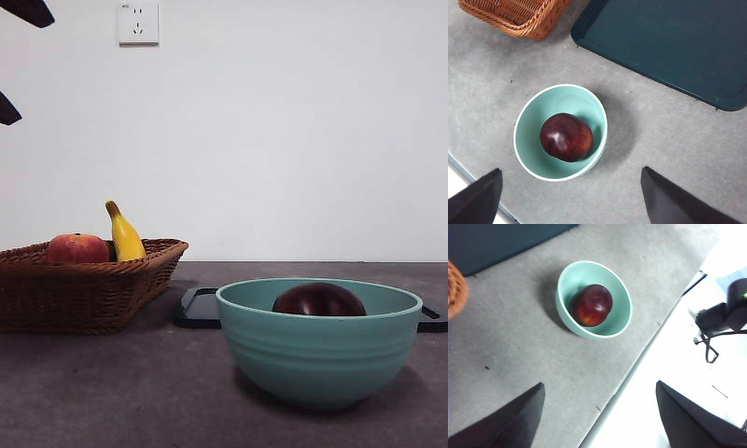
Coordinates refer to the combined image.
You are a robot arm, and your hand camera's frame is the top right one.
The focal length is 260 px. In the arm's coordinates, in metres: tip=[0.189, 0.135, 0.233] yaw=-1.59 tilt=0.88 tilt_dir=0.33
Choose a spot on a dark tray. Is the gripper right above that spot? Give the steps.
Dark tray: at (672, 31)
Going straight down, the gripper lands at: (640, 213)
Error right in the image: about 0.069 m
Error up in the image: about 0.230 m
Image right, in the arm's axes = (cos(yaw), sin(yaw)) = (cos(-1.59), sin(-1.59)) = (-0.019, -1.000)
Image up, in the arm's axes = (-sin(yaw), cos(yaw)) = (1.000, -0.019)
Move = error right * image right + error up * image up = 0.069 * (-0.019, -1.000) + 0.230 * (1.000, -0.019) = (0.229, -0.073) m
Target = tip + move = (0.189, 0.135) + (0.229, -0.073) = (0.418, 0.062) m
Distance to move = sqrt(0.229^2 + (-0.073)^2) = 0.240 m
Lined up (within 0.02 m)? 0.240 >= 0.02, so no
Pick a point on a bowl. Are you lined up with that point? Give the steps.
Bowl: at (530, 126)
Going straight down, the gripper lands at: (640, 213)
Error right in the image: about -0.130 m
Error up in the image: about 0.110 m
Image right, in the arm's axes = (cos(yaw), sin(yaw)) = (cos(-1.59), sin(-1.59)) = (-0.019, -1.000)
Image up, in the arm's axes = (-sin(yaw), cos(yaw)) = (1.000, -0.019)
Move = error right * image right + error up * image up = -0.130 * (-0.019, -1.000) + 0.110 * (1.000, -0.019) = (0.112, 0.128) m
Target = tip + move = (0.189, 0.135) + (0.112, 0.128) = (0.301, 0.263) m
Distance to move = sqrt(0.112^2 + 0.128^2) = 0.170 m
Lined up (within 0.02 m)? 0.170 >= 0.02, so no
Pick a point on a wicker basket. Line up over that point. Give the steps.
Wicker basket: at (517, 3)
Going straight down, the gripper lands at: (640, 213)
Error right in the image: about -0.180 m
Error up in the image: about 0.362 m
Image right, in the arm's axes = (cos(yaw), sin(yaw)) = (cos(-1.59), sin(-1.59)) = (-0.019, -1.000)
Image up, in the arm's axes = (-sin(yaw), cos(yaw)) = (1.000, -0.019)
Move = error right * image right + error up * image up = -0.180 * (-0.019, -1.000) + 0.362 * (1.000, -0.019) = (0.365, 0.173) m
Target = tip + move = (0.189, 0.135) + (0.365, 0.173) = (0.554, 0.308) m
Distance to move = sqrt(0.365^2 + 0.173^2) = 0.404 m
Lined up before the move (within 0.02 m)? 0.404 >= 0.02, so no
